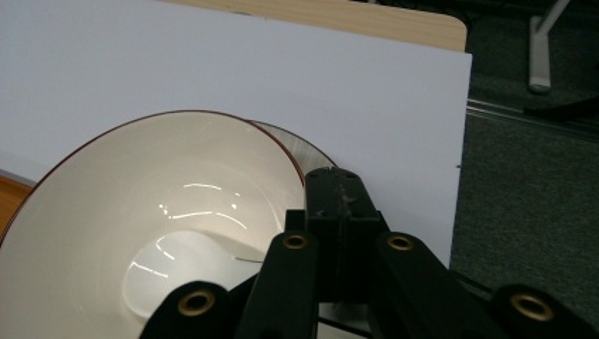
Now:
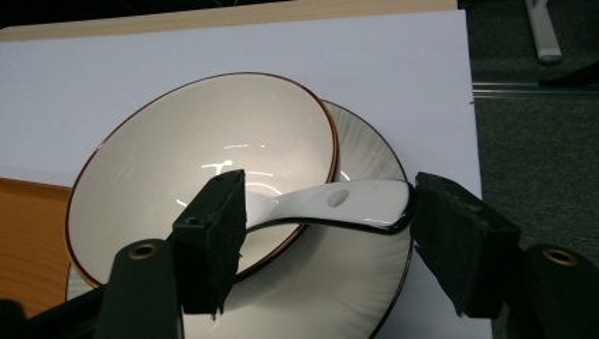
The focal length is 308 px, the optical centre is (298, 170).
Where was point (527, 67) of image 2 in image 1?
[516, 91]
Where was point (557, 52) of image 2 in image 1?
[547, 83]
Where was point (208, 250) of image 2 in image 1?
on the gripper
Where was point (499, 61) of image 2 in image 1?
[492, 80]
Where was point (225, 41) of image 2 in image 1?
[217, 30]
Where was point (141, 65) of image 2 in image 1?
[120, 37]
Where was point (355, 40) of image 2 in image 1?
[356, 63]
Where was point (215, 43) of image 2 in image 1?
[206, 29]
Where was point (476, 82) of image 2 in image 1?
[467, 97]
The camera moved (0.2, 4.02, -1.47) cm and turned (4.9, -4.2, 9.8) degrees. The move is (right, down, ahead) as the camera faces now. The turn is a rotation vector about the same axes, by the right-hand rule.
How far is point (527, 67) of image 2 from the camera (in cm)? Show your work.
Same point in image 1: (516, 91)
Lens distortion: small
Corrected for the turn = (516, 91) rotated by (-4.9, 4.2, -9.8) degrees = (531, 76)
Disparity in y = 76 − 67 = 9 px, too small to triangulate
Depth ≈ 112.3 cm
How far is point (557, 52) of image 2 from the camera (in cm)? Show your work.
Same point in image 1: (547, 83)
Lens distortion: small
Corrected for the turn = (547, 83) rotated by (-4.9, 4.2, -9.8) degrees = (562, 62)
Disparity in y = 62 − 52 = 10 px
Pixels from centre = 62 − 170 = -108 px
Depth = (focal length × move down − pixels from centre × move ahead) ÷ disparity = (308 × 4.02 − (-108) × (-1.47)) ÷ 10 = (1238.16 − 158.76) ÷ 10 = 1079.4 ÷ 10 = 107.9 cm
